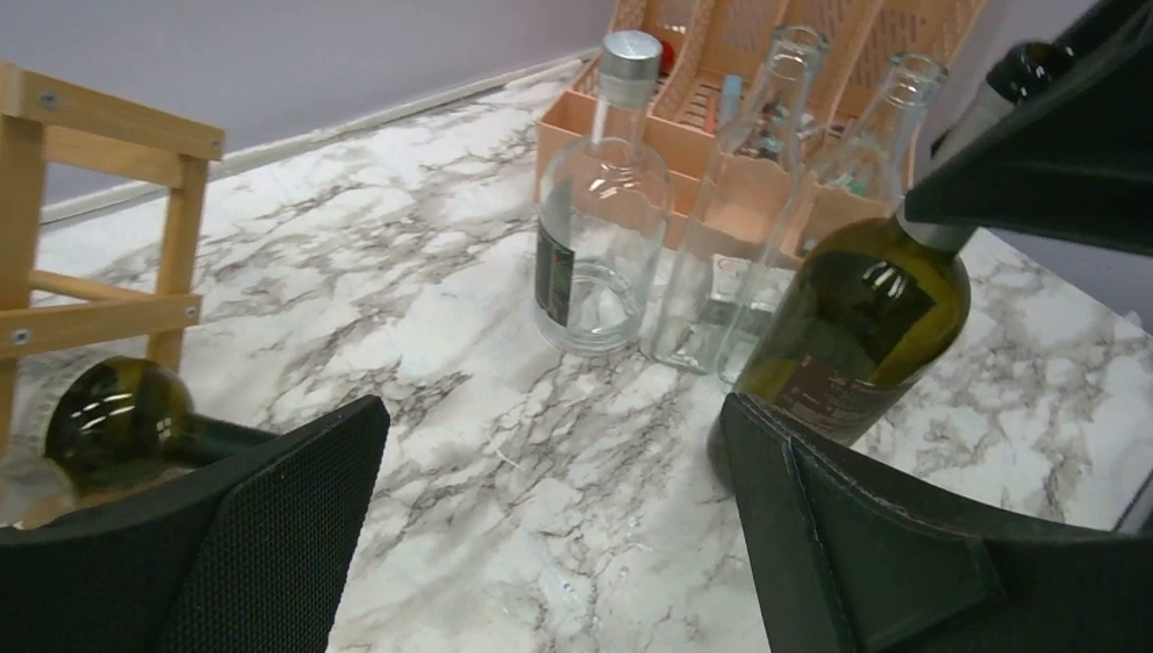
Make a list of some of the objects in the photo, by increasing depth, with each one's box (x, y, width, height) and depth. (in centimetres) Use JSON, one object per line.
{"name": "wooden rack", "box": [0, 63, 224, 393], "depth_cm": 25.2}
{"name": "clear glass bottle", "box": [718, 53, 230, 329], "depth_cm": 31.9}
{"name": "clear glass bottle", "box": [644, 24, 184, 350], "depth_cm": 33.3}
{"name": "clear glass bottle", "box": [534, 31, 138, 324], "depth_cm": 37.4}
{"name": "wooden rack", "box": [537, 0, 447, 256], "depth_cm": 71.7}

